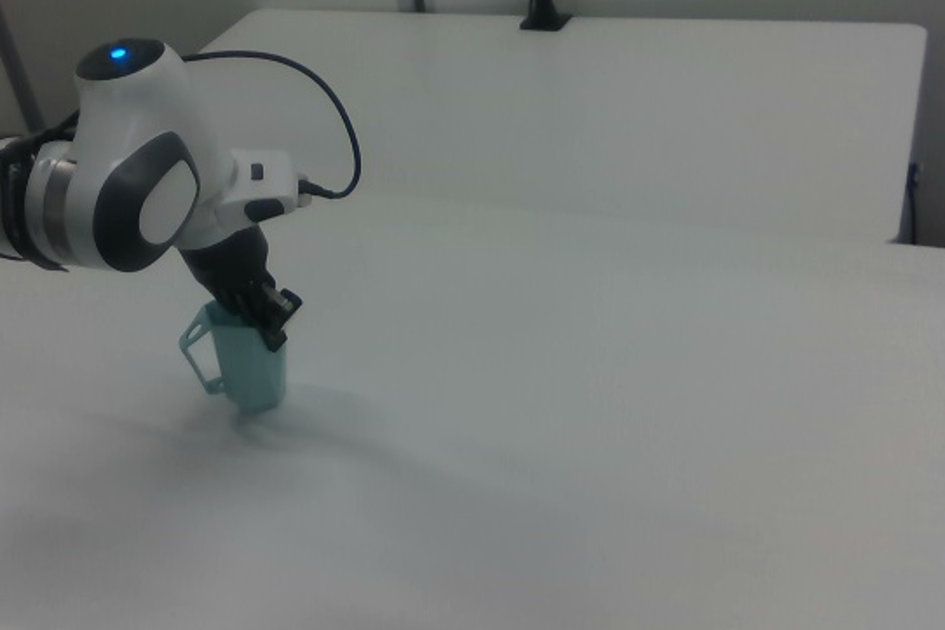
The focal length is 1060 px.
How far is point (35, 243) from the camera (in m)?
0.787
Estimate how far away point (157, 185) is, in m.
0.775
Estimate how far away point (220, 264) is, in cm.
91.9
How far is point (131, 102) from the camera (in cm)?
77.9
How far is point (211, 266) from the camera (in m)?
0.919
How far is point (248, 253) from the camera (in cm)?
92.8
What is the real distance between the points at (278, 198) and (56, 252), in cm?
18.7
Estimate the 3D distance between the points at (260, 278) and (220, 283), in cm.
3.7
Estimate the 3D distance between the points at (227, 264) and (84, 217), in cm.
18.5
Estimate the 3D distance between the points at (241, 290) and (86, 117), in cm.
24.6
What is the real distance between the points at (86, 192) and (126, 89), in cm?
8.3
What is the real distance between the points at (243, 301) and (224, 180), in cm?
14.3
